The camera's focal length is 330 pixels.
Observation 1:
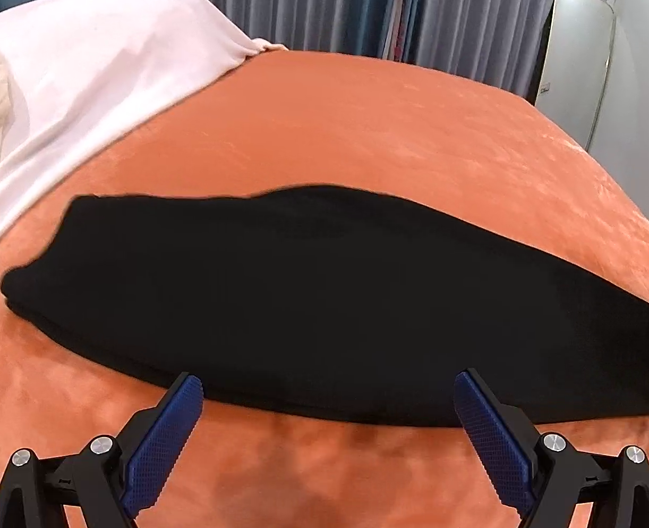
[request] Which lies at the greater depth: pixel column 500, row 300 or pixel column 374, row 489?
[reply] pixel column 500, row 300
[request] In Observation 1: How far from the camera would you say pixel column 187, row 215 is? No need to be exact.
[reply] ~27 centimetres
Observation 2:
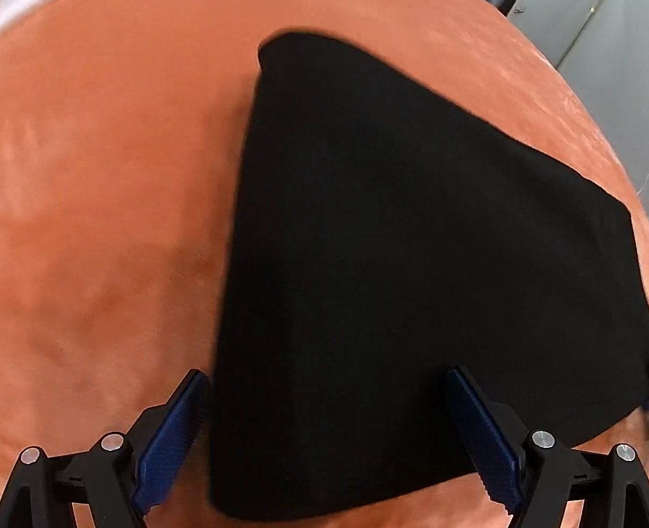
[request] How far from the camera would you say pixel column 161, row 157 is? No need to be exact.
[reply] ~16 centimetres
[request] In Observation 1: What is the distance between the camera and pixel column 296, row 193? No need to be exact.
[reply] ~30 centimetres
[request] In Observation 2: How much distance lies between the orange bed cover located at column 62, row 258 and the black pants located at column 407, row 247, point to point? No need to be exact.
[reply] ~17 centimetres
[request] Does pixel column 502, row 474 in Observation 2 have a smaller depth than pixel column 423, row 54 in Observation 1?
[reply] yes
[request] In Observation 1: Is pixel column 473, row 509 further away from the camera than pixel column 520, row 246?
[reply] no
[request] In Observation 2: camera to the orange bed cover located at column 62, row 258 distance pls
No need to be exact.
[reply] ~12 centimetres
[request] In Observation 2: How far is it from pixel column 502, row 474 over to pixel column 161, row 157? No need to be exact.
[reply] ~20 centimetres
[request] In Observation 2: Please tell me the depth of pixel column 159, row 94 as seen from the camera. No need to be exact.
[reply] ~18 centimetres
